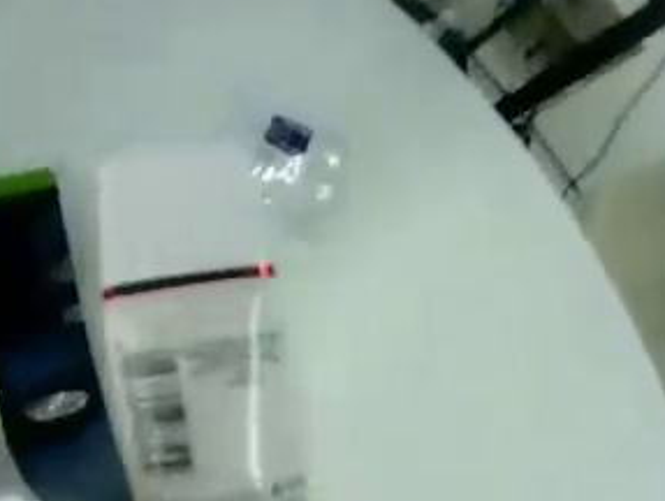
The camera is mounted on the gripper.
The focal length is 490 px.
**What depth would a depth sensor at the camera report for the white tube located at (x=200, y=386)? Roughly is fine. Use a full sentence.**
The depth of the white tube located at (x=200, y=386) is 4 inches.

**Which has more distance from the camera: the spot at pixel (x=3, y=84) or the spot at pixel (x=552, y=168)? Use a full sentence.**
When the spot at pixel (x=552, y=168) and the spot at pixel (x=3, y=84) are compared by camera distance, the farther is the spot at pixel (x=552, y=168).

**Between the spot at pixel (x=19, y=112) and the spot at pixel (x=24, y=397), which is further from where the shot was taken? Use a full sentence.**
In terms of distance to the camera, between the spot at pixel (x=24, y=397) and the spot at pixel (x=19, y=112) the larger belongs to the spot at pixel (x=19, y=112).

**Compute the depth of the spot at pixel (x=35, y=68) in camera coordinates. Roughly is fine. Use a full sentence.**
The camera sees the spot at pixel (x=35, y=68) at a depth of 7 inches.

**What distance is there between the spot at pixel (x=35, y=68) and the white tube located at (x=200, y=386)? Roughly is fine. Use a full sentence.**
The spot at pixel (x=35, y=68) and the white tube located at (x=200, y=386) are 7 inches apart.

